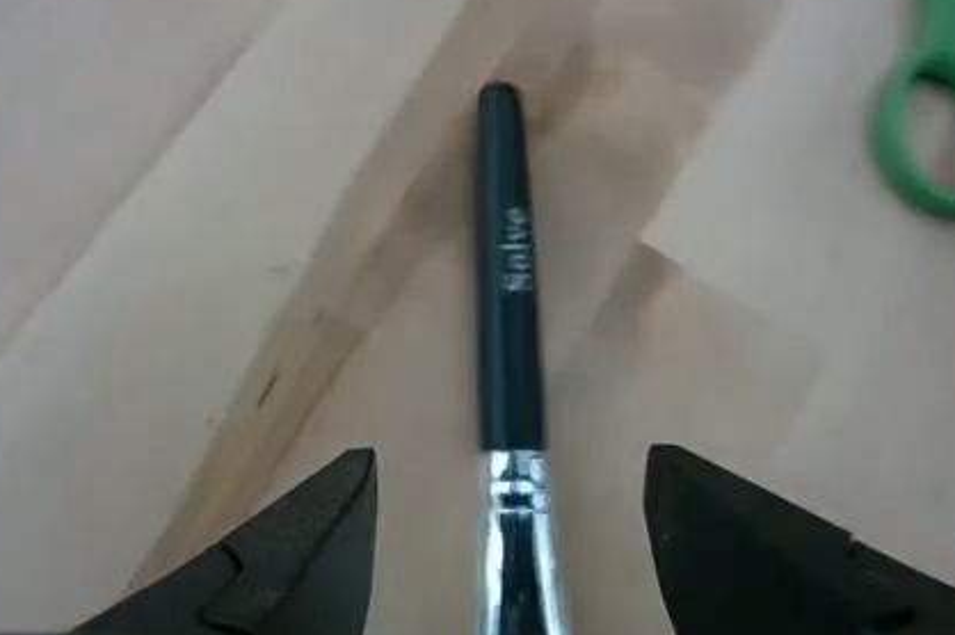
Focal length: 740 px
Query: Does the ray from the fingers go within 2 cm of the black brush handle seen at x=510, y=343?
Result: yes
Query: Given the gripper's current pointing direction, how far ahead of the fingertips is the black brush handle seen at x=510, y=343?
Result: That'd be 31 mm.
